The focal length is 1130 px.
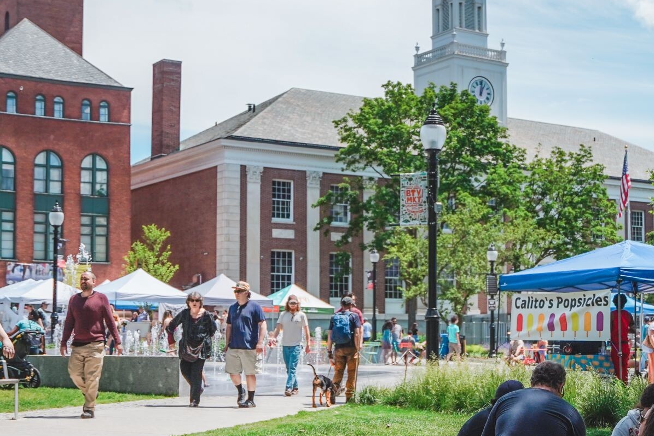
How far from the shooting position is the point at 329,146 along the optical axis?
208 feet

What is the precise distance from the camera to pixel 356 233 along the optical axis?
1917 inches

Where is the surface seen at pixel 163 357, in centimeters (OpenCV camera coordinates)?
(-278, 238, 1955)

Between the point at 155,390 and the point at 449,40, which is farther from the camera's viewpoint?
the point at 449,40

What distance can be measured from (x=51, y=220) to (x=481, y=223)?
18.0m

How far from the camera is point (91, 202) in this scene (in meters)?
62.8

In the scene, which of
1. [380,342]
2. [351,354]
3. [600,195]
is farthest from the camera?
[600,195]

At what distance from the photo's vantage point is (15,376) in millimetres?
18233

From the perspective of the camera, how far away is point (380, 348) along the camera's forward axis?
4184 centimetres

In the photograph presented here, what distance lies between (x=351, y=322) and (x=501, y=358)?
5.24 meters

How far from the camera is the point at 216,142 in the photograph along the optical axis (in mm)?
60807

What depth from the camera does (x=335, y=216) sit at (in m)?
55.8

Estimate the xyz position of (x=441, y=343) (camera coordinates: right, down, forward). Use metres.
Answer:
(4.11, 4.51, 40.41)

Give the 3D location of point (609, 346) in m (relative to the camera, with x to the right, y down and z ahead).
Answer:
(5.41, 2.45, 21.38)

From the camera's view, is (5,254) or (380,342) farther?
(5,254)

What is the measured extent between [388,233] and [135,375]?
2819 centimetres

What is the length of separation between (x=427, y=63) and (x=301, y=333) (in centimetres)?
5659

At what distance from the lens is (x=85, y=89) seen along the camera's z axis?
63677 mm

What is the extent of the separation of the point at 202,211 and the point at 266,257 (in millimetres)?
4575

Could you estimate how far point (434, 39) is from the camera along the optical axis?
247 ft

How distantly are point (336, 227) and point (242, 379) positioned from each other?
132ft

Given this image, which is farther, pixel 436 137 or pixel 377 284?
pixel 377 284

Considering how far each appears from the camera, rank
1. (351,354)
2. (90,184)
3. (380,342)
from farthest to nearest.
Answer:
(90,184) > (380,342) > (351,354)
